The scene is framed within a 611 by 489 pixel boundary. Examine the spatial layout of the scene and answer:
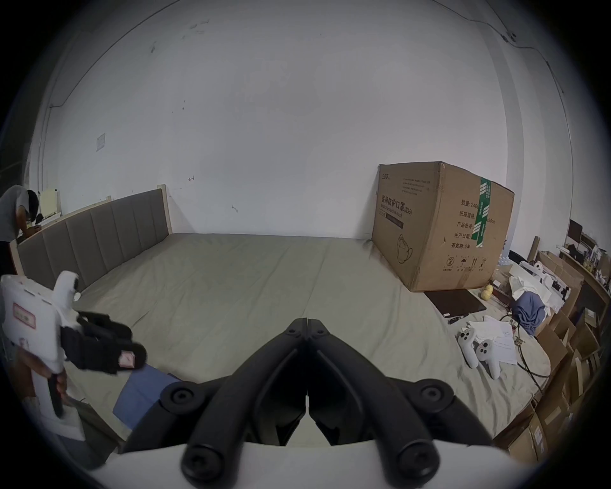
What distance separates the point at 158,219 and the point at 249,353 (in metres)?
1.216

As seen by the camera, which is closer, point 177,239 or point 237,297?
point 237,297

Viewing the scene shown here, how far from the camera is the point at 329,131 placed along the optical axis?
3.091ft

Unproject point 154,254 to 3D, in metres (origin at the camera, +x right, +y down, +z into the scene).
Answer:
(-0.874, 0.055, 0.814)

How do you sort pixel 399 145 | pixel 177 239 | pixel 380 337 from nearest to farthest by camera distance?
1. pixel 380 337
2. pixel 399 145
3. pixel 177 239

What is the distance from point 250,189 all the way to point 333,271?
74.0cm

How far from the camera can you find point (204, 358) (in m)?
0.334

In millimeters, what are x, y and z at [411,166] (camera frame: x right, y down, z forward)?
(454, -335, 644)

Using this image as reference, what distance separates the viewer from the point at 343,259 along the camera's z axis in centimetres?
87.1

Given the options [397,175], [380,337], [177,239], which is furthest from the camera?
[177,239]

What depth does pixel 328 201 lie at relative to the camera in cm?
110.9

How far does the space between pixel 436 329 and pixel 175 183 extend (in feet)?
5.480

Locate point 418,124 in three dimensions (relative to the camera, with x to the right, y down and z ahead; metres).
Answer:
(0.745, -0.791, 0.869)

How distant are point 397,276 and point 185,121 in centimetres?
162.8

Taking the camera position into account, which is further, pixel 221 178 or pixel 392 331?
pixel 221 178

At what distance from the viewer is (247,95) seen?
0.851 meters

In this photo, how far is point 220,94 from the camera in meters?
0.838

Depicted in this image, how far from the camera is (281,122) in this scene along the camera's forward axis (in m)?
0.929

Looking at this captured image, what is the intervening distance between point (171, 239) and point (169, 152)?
2.151 ft

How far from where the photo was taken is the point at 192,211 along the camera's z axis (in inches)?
45.19

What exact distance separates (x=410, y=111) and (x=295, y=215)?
105.7cm

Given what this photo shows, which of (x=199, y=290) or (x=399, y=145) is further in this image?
(x=399, y=145)

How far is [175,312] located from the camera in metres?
0.456
